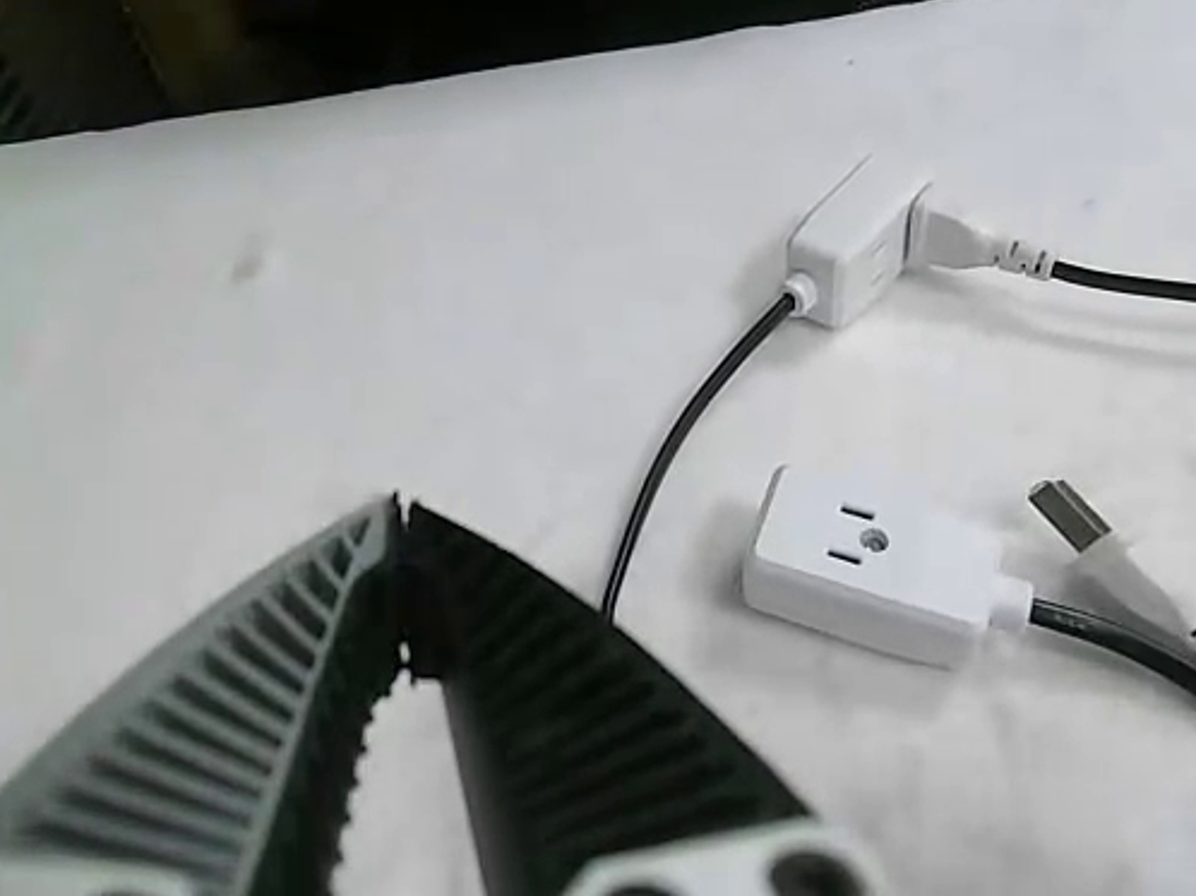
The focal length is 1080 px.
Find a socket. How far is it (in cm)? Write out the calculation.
Pixel: (875, 563)
Endpoints: (867, 647), (917, 496)
Span in pixels = sqrt((917 - 867)^2 + (647 - 496)^2) = 159 px
Real span: about 3.4 cm
Depth = focal length * real span / span in pixels = 1080 * 3.4 / 159 = 23.1 cm
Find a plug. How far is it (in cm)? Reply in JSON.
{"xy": [1091, 522], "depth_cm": 22.8}
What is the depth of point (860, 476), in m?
0.268
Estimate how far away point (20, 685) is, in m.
0.268
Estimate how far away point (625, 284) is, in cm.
33.8
